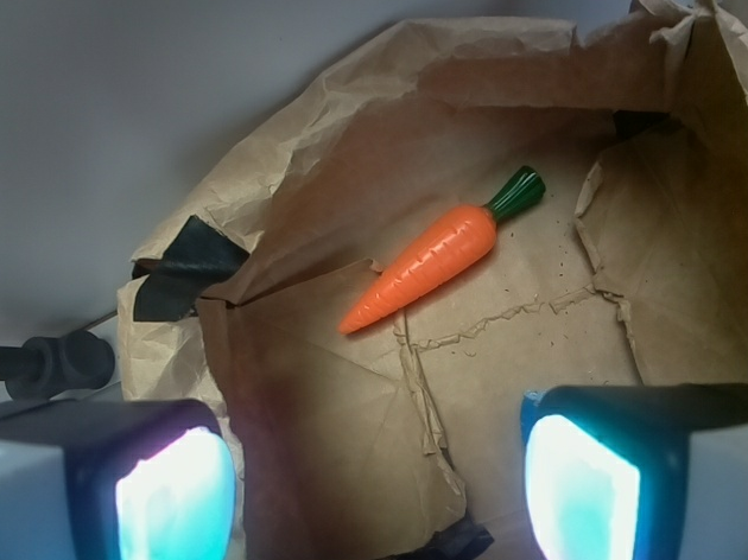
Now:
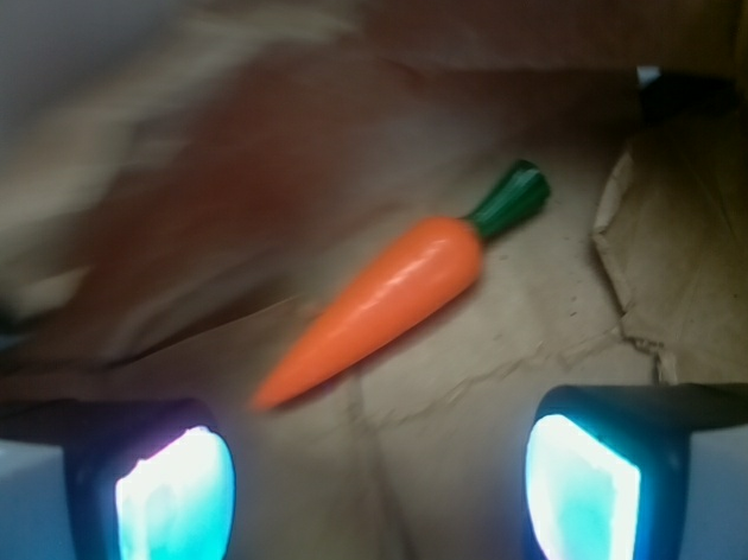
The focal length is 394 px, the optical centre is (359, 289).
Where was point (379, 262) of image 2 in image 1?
[424, 236]
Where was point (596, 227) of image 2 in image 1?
[575, 213]
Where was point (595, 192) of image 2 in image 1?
[578, 189]
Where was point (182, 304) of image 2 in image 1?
[281, 265]
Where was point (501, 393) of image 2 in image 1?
[507, 328]
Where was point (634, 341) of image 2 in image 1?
[602, 293]
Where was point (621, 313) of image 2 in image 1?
[593, 273]
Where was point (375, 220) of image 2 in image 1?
[420, 207]
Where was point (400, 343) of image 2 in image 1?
[437, 293]
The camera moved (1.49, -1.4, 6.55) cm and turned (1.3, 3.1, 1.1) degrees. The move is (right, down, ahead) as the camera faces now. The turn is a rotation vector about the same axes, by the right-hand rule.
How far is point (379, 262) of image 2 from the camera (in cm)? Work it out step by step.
In image 1: (424, 236)
Lens distortion: small
Corrected for the turn = (424, 236) rotated by (-1.3, -3.1, -1.1) degrees = (401, 244)
Shift in x = 401 - 379 = 22 px
Pixels from centre = 401 - 359 = 42 px
Depth = (focal length * move right - pixels from centre * move ahead) / shift = (394 * 1.49 - 42 * 6.55) / 22 = (587.06 - 275.1) / 22 = 311.96 / 22 = 14.2 cm
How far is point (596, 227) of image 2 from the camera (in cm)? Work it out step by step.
In image 1: (575, 213)
Lens distortion: small
Corrected for the turn = (575, 213) rotated by (-1.3, -3.1, -1.1) degrees = (546, 220)
Shift in x = 546 - 596 = -50 px
Pixels from centre = 546 - 359 = 187 px
Depth = (focal length * move right - pixels from centre * move ahead) / shift = (394 * 1.49 - 187 * 6.55) / (-50) = (587.06 - 1224.85) / (-50) = -637.79 / (-50) = 12.8 cm
